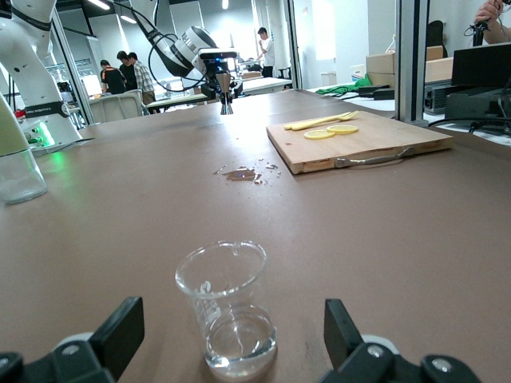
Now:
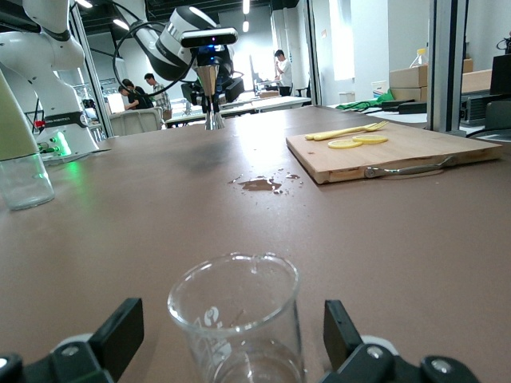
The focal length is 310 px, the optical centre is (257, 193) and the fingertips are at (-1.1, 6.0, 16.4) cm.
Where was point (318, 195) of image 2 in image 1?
[293, 184]
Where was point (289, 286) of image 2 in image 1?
[260, 264]
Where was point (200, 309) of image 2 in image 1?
[197, 283]
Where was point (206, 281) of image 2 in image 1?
[201, 262]
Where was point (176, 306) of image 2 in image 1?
[181, 280]
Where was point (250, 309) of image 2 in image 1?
[233, 282]
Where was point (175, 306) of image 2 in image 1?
[180, 279]
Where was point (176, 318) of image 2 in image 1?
[181, 287]
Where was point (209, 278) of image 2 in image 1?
[203, 260]
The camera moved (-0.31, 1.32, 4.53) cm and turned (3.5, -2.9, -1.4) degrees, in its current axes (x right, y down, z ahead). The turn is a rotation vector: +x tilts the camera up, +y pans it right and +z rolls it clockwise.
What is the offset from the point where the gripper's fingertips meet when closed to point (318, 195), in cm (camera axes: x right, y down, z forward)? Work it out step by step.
Match in image 1: (293, 184)
Lens distortion: small
Without the rotation = (293, 184) rotated by (-3.5, 2.9, 1.4) degrees = (309, 204)
Shift in x = 309 − 318 = -9 px, too small to triangulate
Depth ≈ 36.3 cm
Right of the camera = (x − centre x) × depth / focal length = (318 − 257) × 36.3 / 310 = 7.1 cm
Down from the camera = (y − centre y) × depth / focal length = (195 − 193) × 36.3 / 310 = 0.2 cm
Offset = (right, down, depth) − fingertips = (7.1, 0.2, 36.3) − (-1.1, 6.0, 16.4) = (8.2, -5.8, 19.9) cm
Between the fingers? no
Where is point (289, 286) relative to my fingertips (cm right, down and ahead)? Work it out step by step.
Match in image 1: (260, 264)
Lens distortion: small, but the shift is too small to rely on once the turn is undone
Depth ≈ 17.7 cm
Right of the camera = (x − centre x) × depth / focal length = (289 − 257) × 17.7 / 310 = 1.8 cm
Down from the camera = (y − centre y) × depth / focal length = (286 − 193) × 17.7 / 310 = 5.3 cm
Offset = (right, down, depth) − fingertips = (1.8, 5.3, 17.7) − (-1.1, 6.0, 16.4) = (2.9, -0.7, 1.3) cm
Between the fingers? maybe
